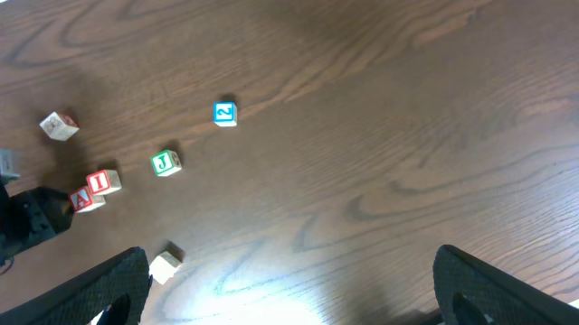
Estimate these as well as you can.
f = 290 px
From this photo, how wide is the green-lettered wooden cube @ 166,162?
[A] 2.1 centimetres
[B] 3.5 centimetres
B
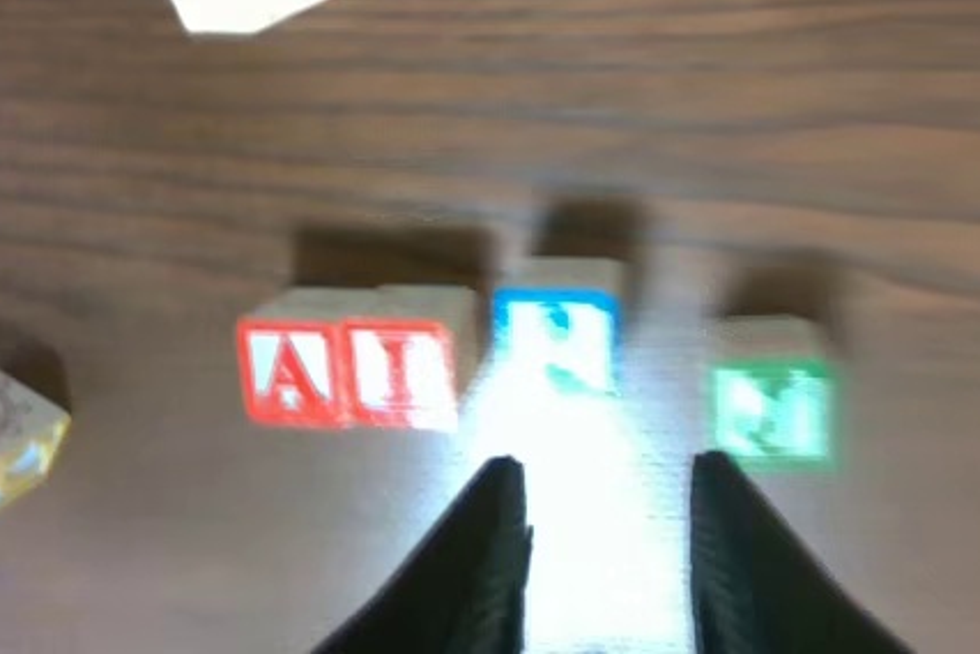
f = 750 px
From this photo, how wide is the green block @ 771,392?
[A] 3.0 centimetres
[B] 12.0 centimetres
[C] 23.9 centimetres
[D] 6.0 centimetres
A
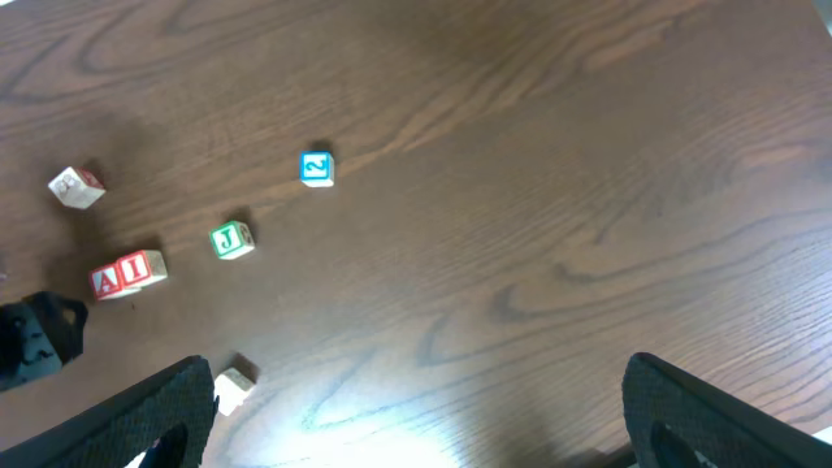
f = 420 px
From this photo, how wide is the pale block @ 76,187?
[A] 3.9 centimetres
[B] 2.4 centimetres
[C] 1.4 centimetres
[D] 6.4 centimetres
A
